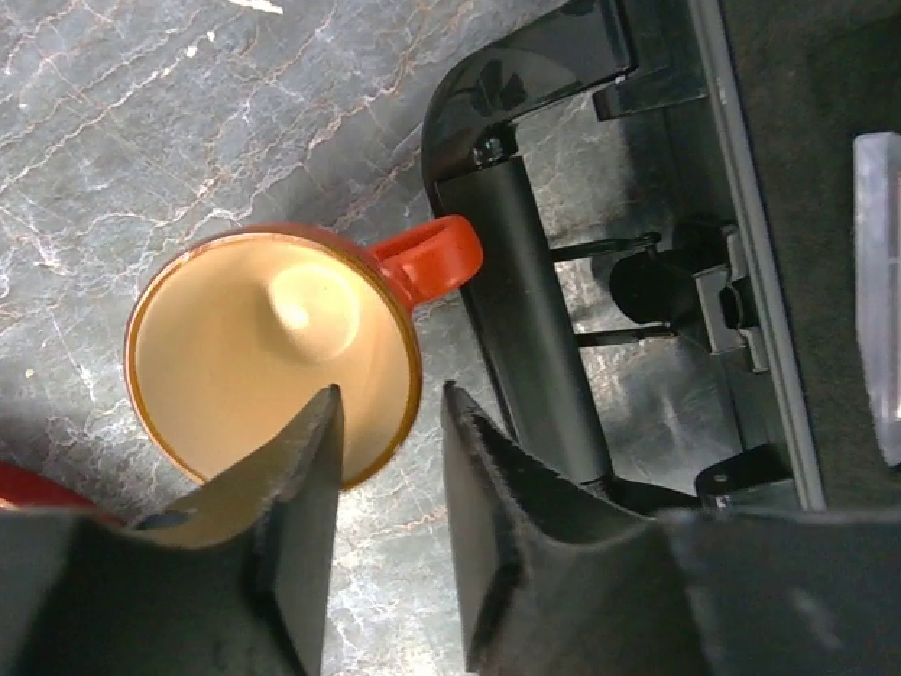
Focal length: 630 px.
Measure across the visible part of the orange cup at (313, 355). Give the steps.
Real size ≈ 6.4 cm
Edge pixels: (125, 364), (419, 351)
Size in the image = √((419 - 125)² + (364 - 351)²) = 294 px
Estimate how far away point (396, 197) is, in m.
0.18
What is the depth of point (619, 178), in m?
0.17
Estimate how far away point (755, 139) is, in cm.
11.9
